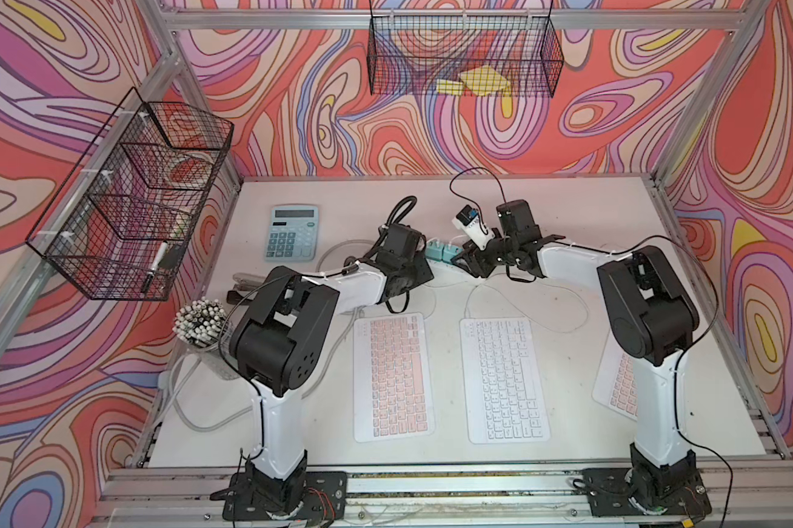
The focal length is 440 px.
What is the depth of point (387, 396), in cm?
86.0
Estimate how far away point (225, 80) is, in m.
1.033
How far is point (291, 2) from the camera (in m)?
0.911
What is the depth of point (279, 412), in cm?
55.9
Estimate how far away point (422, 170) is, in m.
1.267
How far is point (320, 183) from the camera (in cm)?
125.3
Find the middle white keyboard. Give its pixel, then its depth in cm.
(504, 390), 86.4 cm
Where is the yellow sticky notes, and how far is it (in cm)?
(485, 79), 92.6 cm
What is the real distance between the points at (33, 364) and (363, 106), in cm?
78.4
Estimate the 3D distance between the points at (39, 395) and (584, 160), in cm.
124.0
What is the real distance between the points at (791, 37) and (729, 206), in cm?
35.0
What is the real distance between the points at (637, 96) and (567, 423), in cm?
77.4
